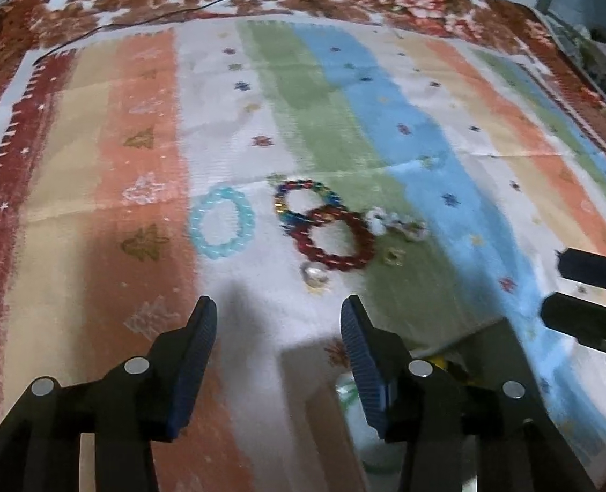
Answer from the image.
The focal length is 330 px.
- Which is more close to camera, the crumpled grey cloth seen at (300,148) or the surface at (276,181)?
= no crumpled grey cloth in view
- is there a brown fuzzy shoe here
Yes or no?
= no
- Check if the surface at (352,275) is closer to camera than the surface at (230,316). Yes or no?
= no
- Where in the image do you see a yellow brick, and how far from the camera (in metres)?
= yellow brick not visible
